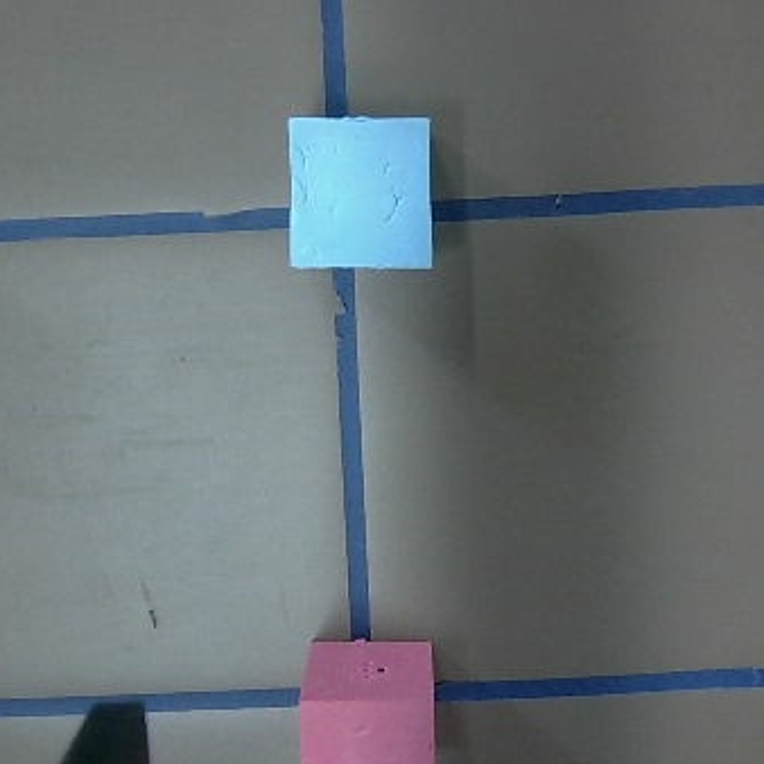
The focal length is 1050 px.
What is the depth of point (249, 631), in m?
0.524
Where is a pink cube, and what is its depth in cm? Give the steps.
Location: (369, 731)
Endpoints: (301, 732), (435, 732)
Apparent size = 435 − 301 = 134 px
Actual size ≈ 6.1 cm
Distance = focal length × actual size / apparent size = 1050 × 6.1 / 134 = 47.8 cm
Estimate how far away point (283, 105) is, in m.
0.484
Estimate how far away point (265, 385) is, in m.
0.505
